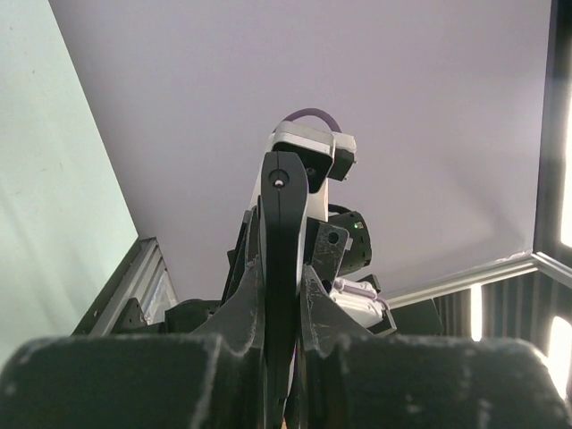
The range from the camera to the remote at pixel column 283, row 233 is 0.091 m.
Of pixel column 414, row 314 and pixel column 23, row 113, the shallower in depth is pixel column 23, row 113.
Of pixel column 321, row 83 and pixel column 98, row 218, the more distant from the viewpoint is pixel column 321, row 83.
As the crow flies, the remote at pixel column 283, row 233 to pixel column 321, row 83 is 0.656 m.
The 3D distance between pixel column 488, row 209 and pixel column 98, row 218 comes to 0.841 m.
